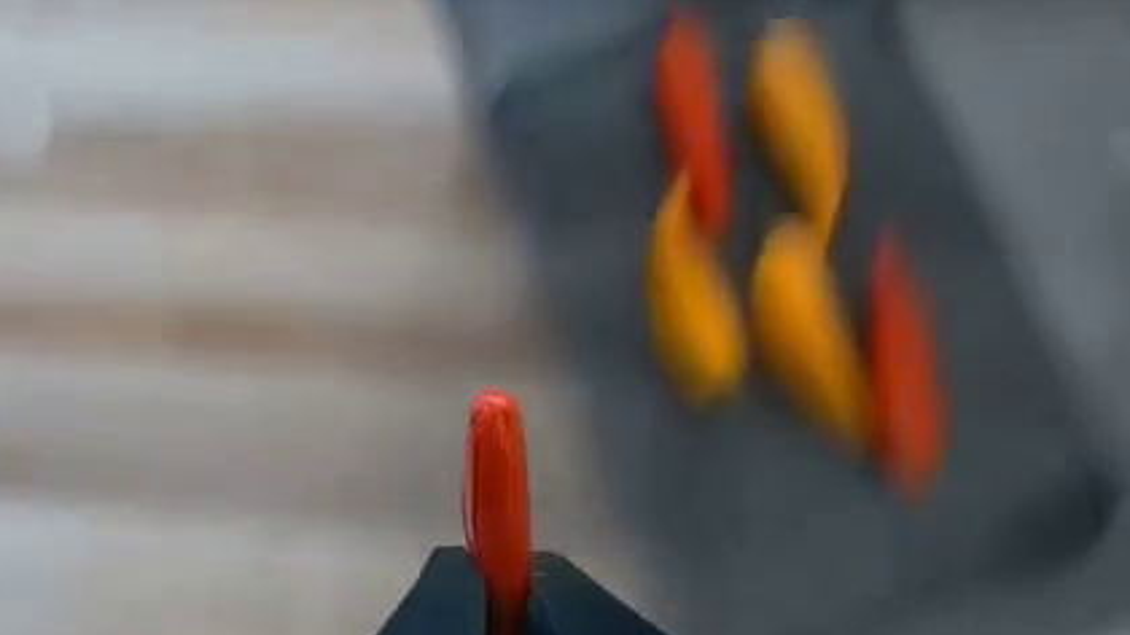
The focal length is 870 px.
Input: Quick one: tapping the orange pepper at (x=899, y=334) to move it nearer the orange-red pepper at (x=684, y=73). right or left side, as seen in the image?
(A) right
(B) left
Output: A
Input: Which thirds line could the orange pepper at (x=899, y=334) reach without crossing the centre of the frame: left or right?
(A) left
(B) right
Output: B
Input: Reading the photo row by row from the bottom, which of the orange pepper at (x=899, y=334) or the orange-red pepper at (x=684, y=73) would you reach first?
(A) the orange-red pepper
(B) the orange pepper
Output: B
